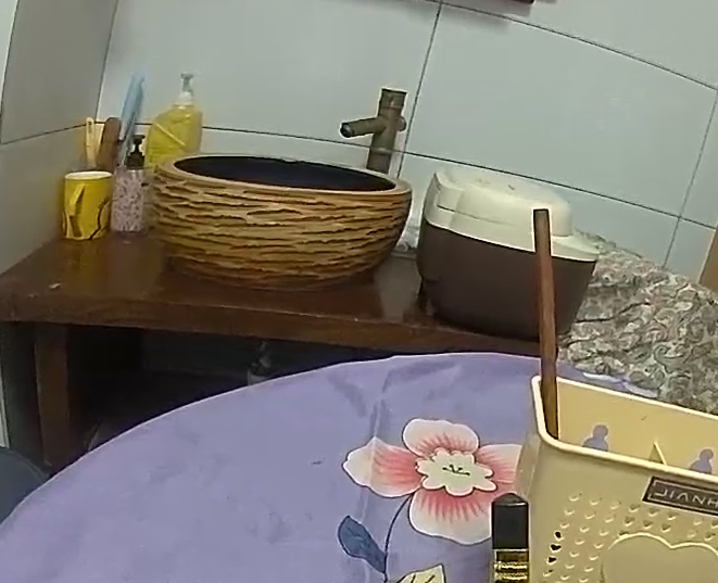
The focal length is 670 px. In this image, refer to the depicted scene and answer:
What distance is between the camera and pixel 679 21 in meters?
1.175

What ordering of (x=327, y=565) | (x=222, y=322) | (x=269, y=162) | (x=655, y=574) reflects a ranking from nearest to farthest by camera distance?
1. (x=655, y=574)
2. (x=327, y=565)
3. (x=222, y=322)
4. (x=269, y=162)

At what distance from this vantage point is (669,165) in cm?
126.6

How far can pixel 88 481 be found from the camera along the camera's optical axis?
42.7 cm

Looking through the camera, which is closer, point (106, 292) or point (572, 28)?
point (106, 292)

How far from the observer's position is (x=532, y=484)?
25.9cm

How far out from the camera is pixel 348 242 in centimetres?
88.2

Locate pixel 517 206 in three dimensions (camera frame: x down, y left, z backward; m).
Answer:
(-0.105, -0.185, -0.785)

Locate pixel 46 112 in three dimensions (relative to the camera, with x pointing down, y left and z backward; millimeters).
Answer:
(-303, 494, -943)

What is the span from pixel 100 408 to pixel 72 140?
1.506ft

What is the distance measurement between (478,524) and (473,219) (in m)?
0.446

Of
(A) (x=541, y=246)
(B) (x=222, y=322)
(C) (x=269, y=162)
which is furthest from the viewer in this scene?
(C) (x=269, y=162)

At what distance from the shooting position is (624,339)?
872 mm

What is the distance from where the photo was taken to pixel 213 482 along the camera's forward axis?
1.455 feet

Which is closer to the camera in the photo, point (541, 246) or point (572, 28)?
point (541, 246)

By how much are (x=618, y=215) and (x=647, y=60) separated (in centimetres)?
33.6

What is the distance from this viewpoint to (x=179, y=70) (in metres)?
1.172

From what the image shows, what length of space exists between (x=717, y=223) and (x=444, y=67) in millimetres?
672

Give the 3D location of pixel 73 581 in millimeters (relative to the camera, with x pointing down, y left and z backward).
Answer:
(151, 173, -335)

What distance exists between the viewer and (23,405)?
94.5 centimetres

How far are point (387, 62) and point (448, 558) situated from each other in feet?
3.269

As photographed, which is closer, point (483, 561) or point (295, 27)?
point (483, 561)

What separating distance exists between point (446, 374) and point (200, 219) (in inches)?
15.81
